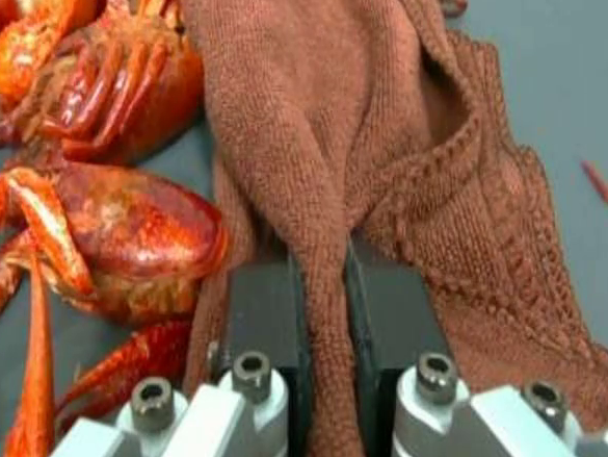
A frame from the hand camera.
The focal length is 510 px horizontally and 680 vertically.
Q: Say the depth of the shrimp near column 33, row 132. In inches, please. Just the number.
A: 5.7
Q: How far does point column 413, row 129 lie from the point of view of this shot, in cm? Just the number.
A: 15.6
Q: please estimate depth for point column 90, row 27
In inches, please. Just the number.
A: 6.1
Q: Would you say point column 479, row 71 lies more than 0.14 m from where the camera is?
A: Yes
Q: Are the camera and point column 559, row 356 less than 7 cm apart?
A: No
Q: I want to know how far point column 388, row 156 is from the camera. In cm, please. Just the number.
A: 15.0
